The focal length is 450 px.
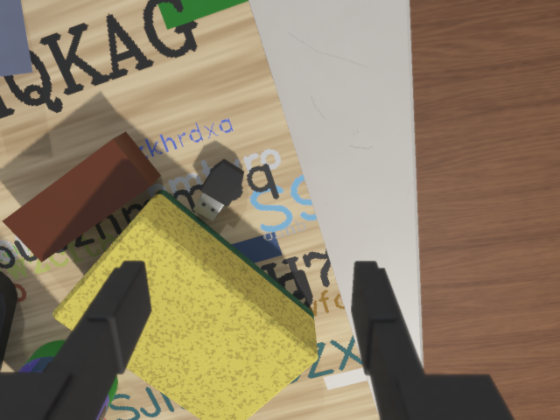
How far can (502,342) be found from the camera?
4.100ft

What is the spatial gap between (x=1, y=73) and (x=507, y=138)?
3.548 ft

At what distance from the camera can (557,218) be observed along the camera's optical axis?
1.120 meters

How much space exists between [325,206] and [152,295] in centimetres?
9.7

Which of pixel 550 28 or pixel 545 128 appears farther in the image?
pixel 545 128

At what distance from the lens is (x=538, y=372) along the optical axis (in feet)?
4.209

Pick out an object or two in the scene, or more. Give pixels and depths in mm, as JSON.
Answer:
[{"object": "block", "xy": [83, 197], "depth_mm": 218}, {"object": "sponge", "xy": [204, 315], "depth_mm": 215}, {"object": "USB stick", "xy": [219, 189], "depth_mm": 224}]

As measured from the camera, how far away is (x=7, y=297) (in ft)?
0.817

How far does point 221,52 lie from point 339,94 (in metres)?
0.059

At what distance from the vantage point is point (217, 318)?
0.215 m

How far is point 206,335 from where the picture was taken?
8.61 inches

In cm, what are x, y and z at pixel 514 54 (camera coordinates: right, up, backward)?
(51.1, 33.8, -98.8)

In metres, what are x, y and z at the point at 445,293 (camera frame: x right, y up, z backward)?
(0.437, -0.220, -1.198)

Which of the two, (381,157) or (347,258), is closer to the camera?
(381,157)

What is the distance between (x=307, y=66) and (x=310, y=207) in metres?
0.070

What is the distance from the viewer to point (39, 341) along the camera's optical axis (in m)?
0.269

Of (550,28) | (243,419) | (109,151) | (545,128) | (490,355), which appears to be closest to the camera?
(109,151)

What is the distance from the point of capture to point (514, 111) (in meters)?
1.031
